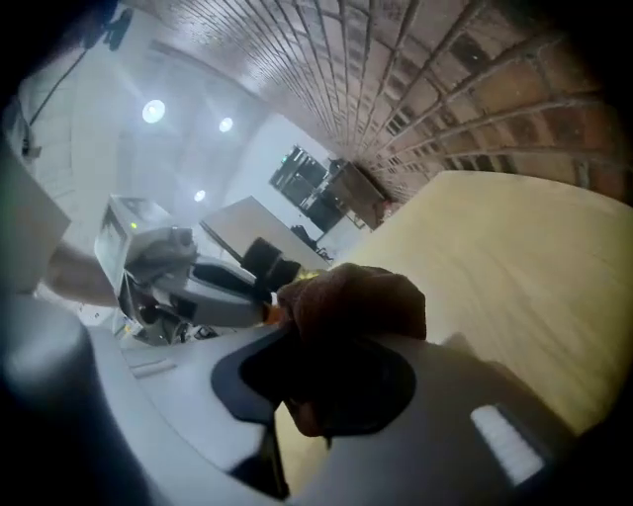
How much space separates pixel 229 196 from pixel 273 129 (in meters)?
2.95

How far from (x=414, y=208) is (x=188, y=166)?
6.65 meters

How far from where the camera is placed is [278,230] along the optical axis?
2.04 m

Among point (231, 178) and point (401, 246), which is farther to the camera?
point (231, 178)

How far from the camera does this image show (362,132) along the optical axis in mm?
681

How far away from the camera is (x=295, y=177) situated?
5.01 m

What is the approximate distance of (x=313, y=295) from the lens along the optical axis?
0.286ft

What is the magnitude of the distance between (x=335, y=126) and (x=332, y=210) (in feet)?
14.06

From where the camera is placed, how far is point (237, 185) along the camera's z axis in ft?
16.48

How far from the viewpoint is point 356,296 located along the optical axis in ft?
0.28

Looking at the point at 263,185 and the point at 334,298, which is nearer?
the point at 334,298

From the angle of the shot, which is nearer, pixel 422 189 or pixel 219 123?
pixel 422 189

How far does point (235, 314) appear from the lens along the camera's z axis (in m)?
0.10

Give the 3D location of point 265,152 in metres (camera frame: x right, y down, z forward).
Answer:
(-1.843, -3.326, 4.586)

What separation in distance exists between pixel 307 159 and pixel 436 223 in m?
5.41

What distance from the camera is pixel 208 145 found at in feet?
12.91

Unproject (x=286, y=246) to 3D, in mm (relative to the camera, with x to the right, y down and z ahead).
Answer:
(-422, -5, 1966)
